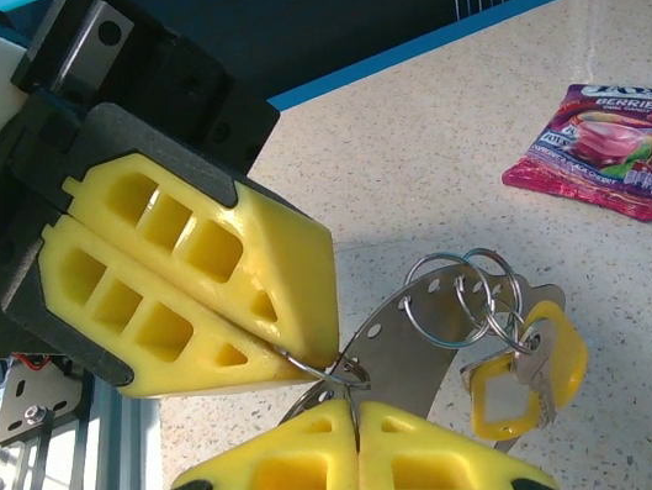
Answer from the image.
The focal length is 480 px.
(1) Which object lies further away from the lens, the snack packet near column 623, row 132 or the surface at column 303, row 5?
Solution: That would be the surface at column 303, row 5.
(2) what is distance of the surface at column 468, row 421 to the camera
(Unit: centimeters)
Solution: It's roughly 27.8cm from the lens.
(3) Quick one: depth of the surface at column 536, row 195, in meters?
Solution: The depth is 0.390m.
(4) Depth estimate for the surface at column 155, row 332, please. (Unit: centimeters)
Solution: Estimated at 10.3cm.
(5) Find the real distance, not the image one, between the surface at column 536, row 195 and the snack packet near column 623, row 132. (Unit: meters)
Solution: I get 0.081m.
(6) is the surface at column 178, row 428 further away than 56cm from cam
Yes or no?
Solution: no
